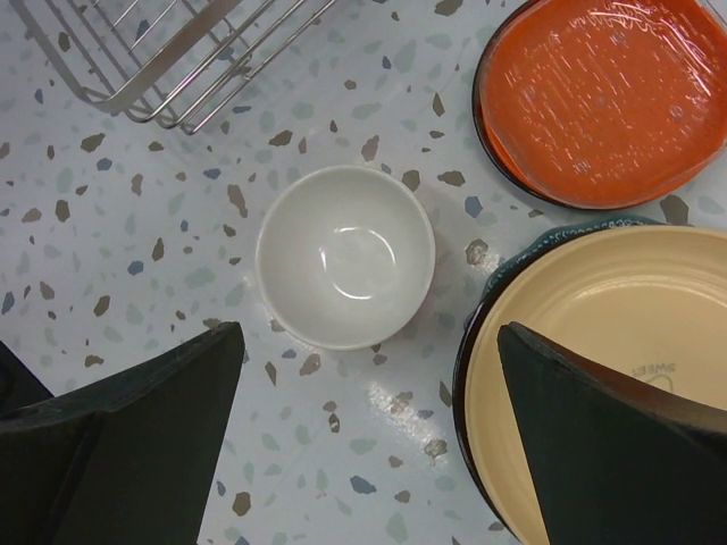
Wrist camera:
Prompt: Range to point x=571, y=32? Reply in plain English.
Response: From the viewpoint of this photo, point x=571, y=32 is 29.1 cm away.

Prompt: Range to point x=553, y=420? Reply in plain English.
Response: From the viewpoint of this photo, point x=553, y=420 is 10.5 cm away.

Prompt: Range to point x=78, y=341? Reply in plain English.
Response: From the viewpoint of this photo, point x=78, y=341 is 38.2 cm away.

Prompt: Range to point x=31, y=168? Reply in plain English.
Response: From the viewpoint of this photo, point x=31, y=168 is 40.9 cm away.

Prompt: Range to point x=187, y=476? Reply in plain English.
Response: From the viewpoint of this photo, point x=187, y=476 is 10.7 cm away.

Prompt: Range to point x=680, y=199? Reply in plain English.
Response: From the viewpoint of this photo, point x=680, y=199 is 28.9 cm away.

